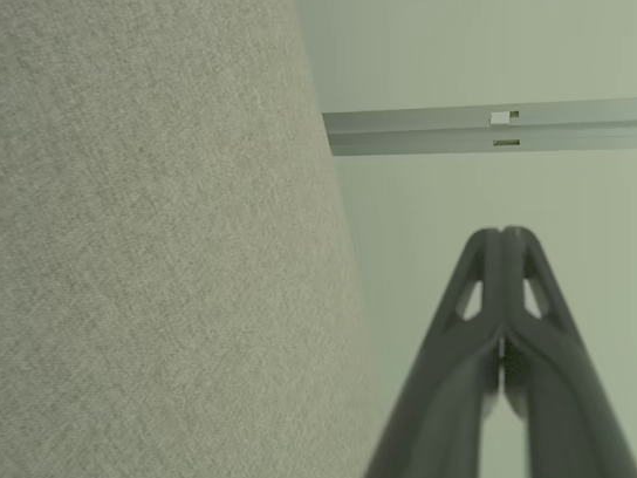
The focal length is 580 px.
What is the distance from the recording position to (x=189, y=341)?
0.250m

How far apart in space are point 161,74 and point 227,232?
0.247 ft

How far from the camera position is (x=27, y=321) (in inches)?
7.22

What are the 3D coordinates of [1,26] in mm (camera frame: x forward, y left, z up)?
(176, 83, 57)

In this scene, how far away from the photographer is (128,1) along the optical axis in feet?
0.723

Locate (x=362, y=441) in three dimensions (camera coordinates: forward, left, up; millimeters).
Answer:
(455, -35, -156)

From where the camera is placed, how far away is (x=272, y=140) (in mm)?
326

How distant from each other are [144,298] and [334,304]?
194 mm

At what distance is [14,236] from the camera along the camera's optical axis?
18.0 cm

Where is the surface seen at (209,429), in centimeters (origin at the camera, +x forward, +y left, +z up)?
(26.1, 4.3, -7.9)

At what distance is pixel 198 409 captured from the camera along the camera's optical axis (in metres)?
0.256

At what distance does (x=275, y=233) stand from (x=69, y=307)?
139 mm

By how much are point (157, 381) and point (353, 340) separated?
0.231 meters

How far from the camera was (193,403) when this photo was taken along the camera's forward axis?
0.253 metres

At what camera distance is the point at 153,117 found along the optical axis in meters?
0.233

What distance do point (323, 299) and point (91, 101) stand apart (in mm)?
214

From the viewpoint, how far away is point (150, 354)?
23.0cm

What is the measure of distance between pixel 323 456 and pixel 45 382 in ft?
0.757
